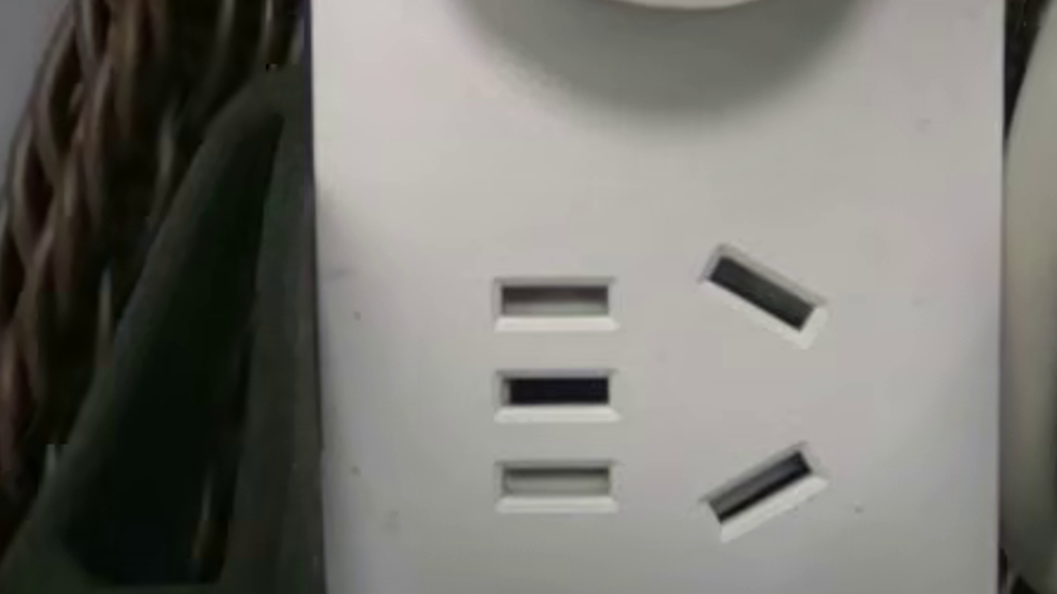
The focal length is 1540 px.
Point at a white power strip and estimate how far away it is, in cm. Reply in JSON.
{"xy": [659, 203], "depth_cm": 14.1}
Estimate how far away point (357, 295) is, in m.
0.143
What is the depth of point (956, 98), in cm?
14.1
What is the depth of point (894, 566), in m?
0.144
